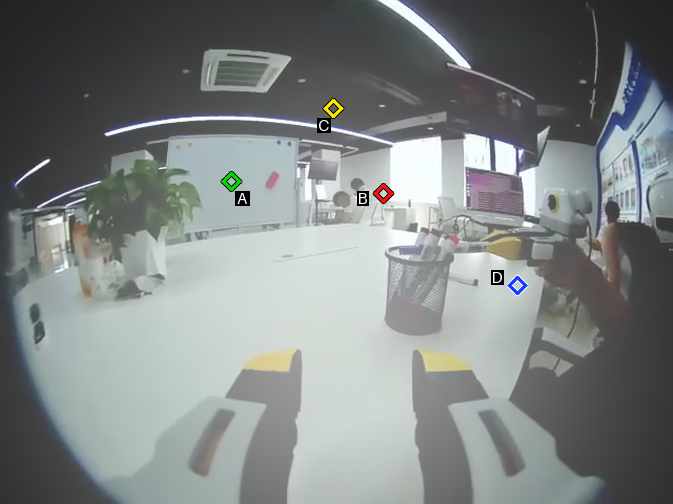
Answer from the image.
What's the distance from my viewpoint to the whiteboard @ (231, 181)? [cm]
118.0
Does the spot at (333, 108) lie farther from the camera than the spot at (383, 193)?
no
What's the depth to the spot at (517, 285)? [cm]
40.5
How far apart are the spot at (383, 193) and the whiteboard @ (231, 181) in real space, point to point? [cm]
511.0
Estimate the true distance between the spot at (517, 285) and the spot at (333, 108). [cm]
460.0
